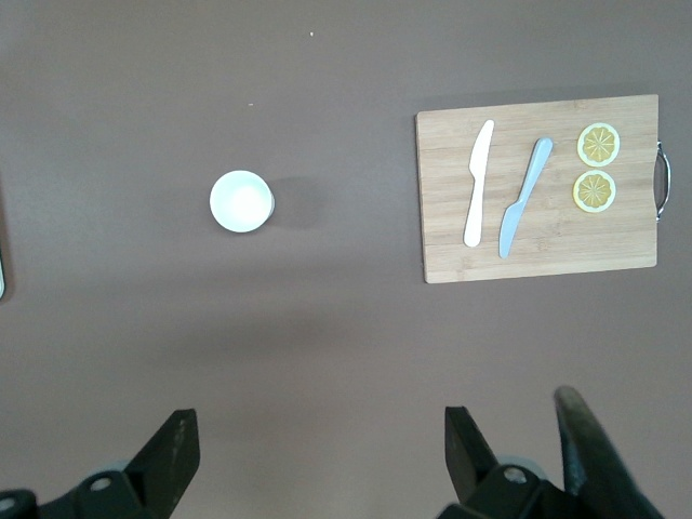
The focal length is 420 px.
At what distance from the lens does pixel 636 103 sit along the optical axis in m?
0.569

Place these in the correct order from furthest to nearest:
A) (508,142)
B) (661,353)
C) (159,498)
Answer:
(661,353) → (508,142) → (159,498)

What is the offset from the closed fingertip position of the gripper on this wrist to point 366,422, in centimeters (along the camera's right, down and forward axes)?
(3.7, 18.3, 46.5)

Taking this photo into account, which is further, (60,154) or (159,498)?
(60,154)

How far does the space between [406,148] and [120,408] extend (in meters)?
0.574

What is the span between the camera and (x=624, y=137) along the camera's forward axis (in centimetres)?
57.3

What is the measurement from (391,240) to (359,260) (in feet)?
0.178

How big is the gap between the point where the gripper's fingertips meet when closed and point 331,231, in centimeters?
44.7

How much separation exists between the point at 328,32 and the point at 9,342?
65.0 centimetres

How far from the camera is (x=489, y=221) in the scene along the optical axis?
0.585m

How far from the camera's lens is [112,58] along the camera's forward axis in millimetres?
576

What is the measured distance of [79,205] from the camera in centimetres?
59.9

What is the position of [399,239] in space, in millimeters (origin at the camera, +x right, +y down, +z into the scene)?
(73, -31, 600)

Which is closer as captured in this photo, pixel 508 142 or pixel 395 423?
pixel 508 142

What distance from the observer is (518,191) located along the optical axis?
0.581m

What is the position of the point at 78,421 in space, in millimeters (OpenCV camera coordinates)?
(-413, 244, 633)

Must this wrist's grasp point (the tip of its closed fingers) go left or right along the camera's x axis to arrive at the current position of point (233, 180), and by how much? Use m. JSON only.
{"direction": "left", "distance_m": 0.127}

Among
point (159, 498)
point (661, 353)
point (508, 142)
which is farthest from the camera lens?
point (661, 353)

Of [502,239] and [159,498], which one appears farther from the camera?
[502,239]

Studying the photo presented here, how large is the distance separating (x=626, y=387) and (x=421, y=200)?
419mm

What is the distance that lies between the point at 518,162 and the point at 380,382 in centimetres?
37.1

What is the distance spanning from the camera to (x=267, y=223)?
1.965ft

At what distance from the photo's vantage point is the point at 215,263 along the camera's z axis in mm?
606

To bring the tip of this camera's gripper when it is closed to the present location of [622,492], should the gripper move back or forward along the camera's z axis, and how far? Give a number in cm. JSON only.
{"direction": "back", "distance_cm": 7.1}

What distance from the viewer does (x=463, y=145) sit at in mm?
574

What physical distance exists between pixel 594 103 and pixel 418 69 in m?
0.244

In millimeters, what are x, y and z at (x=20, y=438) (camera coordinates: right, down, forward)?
(-504, 272, 636)
